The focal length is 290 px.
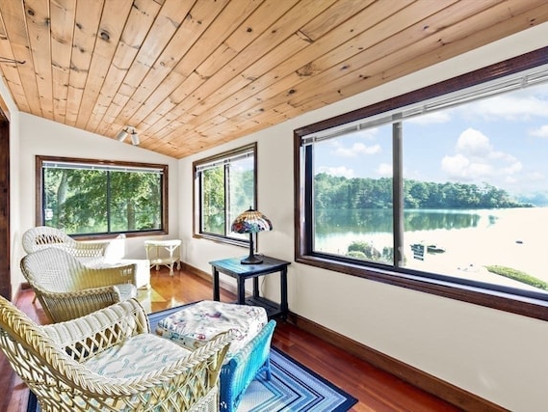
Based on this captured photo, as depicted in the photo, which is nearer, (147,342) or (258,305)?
(147,342)

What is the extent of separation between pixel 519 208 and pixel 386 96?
1.07m

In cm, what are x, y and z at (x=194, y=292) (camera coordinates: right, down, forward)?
(-107, 115, 388)

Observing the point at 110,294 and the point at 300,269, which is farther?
the point at 300,269

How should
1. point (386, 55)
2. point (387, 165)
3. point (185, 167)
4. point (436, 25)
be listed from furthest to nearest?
1. point (185, 167)
2. point (387, 165)
3. point (386, 55)
4. point (436, 25)

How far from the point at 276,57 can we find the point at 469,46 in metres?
1.09

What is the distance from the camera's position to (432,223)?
2.02 meters

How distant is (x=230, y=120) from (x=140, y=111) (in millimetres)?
1029

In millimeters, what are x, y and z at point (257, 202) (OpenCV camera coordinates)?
(-194, -45, 3424)

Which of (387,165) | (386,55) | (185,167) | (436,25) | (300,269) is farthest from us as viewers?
(185,167)

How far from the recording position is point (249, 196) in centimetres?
374

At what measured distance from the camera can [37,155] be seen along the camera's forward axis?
418 centimetres

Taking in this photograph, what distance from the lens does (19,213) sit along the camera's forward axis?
396 cm

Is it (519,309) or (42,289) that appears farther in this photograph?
(42,289)

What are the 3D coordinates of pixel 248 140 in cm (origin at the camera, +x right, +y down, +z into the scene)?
(-30, -78, 350)

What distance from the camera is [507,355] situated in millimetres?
1570

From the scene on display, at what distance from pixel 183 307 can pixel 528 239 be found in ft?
10.2

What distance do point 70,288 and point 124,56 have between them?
191 cm

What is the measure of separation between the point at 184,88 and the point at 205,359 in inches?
84.7

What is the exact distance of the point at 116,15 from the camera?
167 cm

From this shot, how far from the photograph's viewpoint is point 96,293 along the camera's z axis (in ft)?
6.61

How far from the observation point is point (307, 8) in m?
1.44

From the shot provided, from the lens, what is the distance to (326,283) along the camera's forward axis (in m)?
2.55
